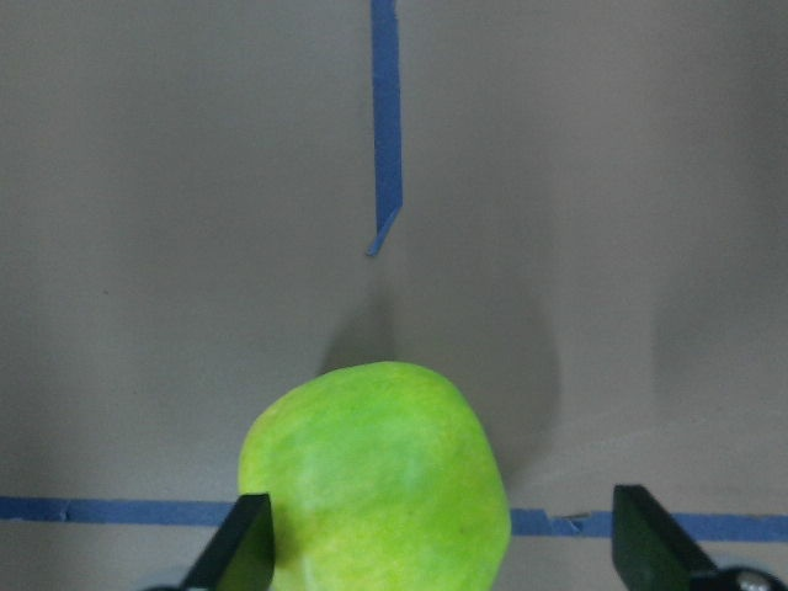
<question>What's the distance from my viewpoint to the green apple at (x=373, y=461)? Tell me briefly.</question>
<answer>0.156 m.</answer>
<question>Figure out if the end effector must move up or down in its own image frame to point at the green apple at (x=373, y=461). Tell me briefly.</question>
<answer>Up, in the camera frame.</answer>
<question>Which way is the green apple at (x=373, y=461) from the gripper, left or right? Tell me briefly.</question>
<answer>The answer is left.</answer>
